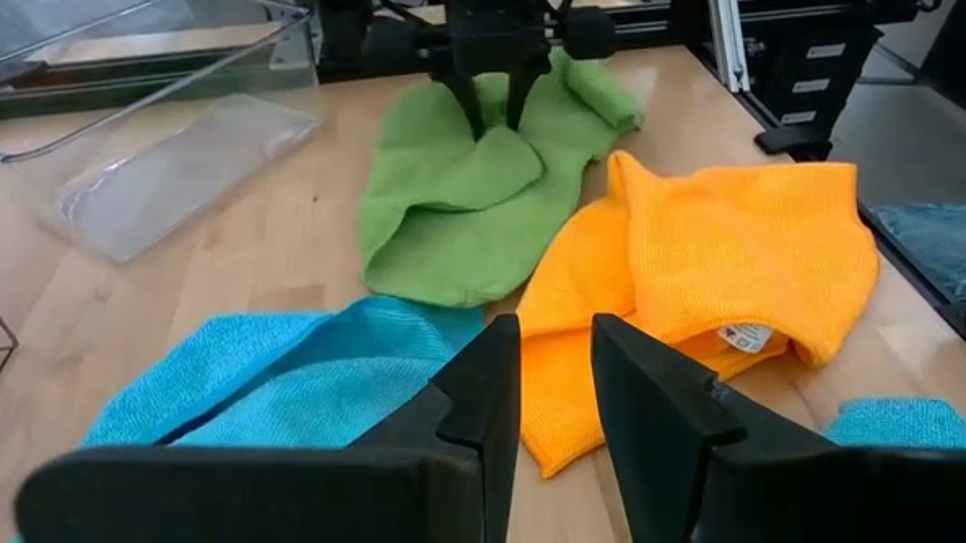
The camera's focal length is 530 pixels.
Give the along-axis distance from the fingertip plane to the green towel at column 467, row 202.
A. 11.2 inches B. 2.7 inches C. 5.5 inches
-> A
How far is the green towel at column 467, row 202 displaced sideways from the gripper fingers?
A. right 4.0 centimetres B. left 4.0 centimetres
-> B
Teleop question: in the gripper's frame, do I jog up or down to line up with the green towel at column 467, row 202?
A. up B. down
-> B
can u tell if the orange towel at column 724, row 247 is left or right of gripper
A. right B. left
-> A
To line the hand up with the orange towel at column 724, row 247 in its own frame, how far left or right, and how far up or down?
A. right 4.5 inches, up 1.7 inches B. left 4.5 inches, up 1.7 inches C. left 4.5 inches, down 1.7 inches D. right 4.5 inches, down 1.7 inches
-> D
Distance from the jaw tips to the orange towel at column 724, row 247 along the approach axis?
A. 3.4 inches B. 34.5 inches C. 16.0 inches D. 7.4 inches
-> D
